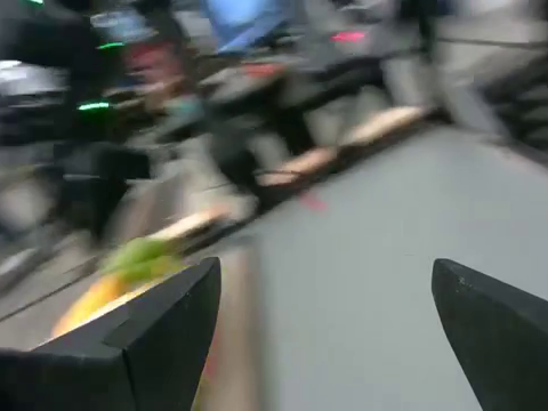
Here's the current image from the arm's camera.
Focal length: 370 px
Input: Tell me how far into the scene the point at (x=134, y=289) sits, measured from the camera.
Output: The point at (x=134, y=289) appears at a camera distance of 43.6 centimetres.
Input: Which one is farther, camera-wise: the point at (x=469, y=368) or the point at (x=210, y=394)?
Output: Seen from the camera, of the point at (x=469, y=368) and the point at (x=210, y=394) the further one is the point at (x=210, y=394).
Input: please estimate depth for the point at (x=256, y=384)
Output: The point at (x=256, y=384) sits 38.9 centimetres from the camera.
